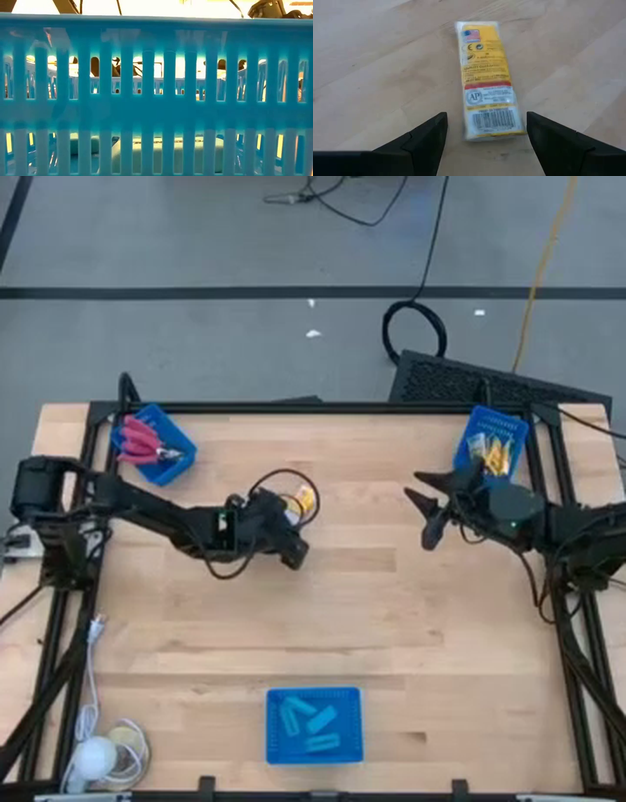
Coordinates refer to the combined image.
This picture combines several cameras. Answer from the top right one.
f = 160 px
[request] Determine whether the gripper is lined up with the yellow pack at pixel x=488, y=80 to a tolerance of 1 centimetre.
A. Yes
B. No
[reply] B
